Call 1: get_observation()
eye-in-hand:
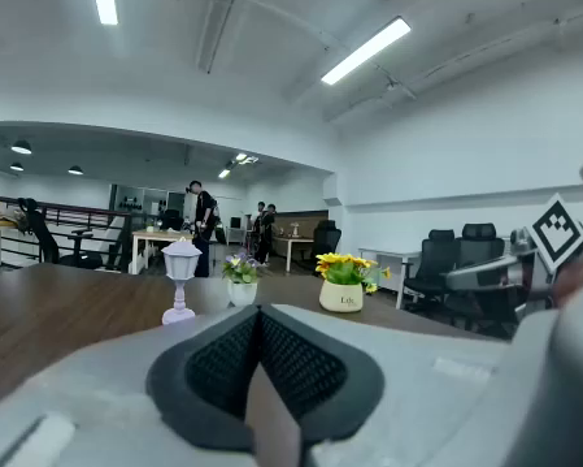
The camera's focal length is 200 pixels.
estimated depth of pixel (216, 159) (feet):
15.4
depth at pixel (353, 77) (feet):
7.7
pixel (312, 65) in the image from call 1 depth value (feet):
7.5
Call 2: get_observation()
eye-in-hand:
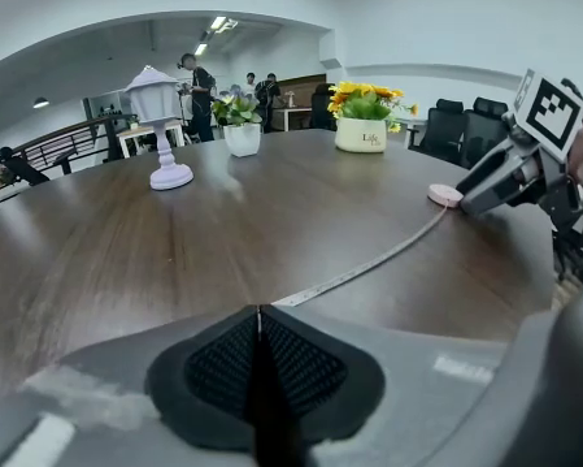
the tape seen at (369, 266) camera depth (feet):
0.5
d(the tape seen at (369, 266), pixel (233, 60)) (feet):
21.8
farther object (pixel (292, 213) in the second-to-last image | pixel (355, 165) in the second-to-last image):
pixel (292, 213) in the second-to-last image
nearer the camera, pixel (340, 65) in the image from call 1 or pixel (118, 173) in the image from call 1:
pixel (340, 65) in the image from call 1
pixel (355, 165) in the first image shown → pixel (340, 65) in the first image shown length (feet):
6.2
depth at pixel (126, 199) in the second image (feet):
0.8
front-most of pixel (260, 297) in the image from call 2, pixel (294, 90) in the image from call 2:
pixel (260, 297) in the image from call 2
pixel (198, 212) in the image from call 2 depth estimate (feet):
0.7
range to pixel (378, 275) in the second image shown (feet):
0.5
